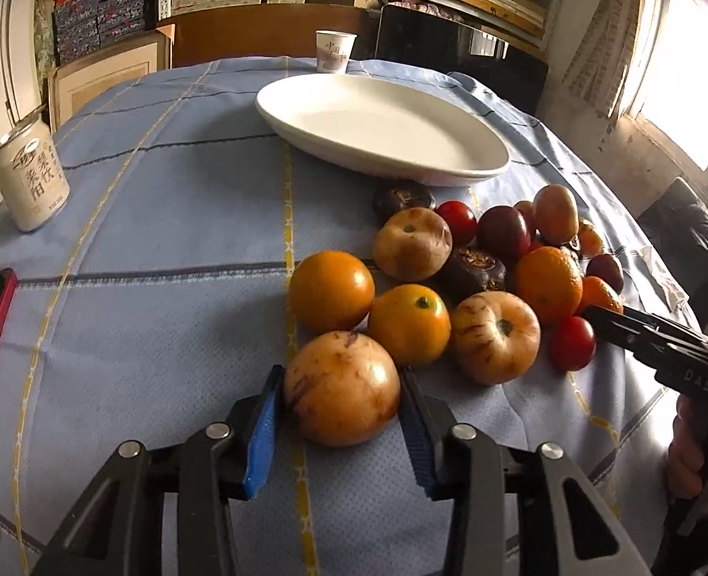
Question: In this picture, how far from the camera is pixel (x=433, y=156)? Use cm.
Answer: 27.5 centimeters or so.

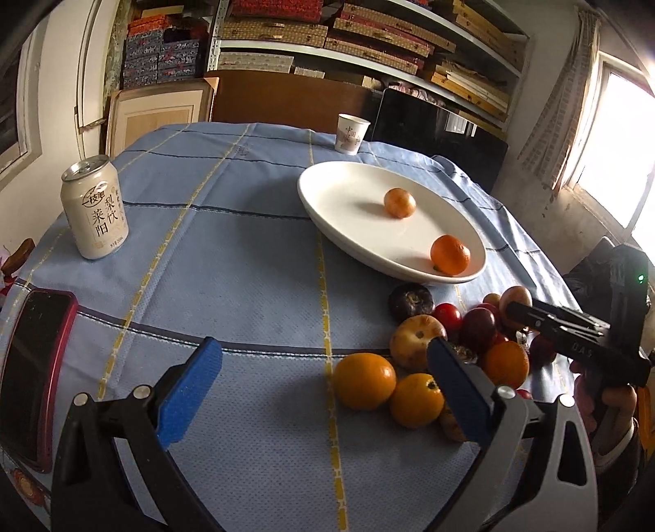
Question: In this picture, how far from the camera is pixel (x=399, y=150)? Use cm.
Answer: 63.7 centimeters or so.

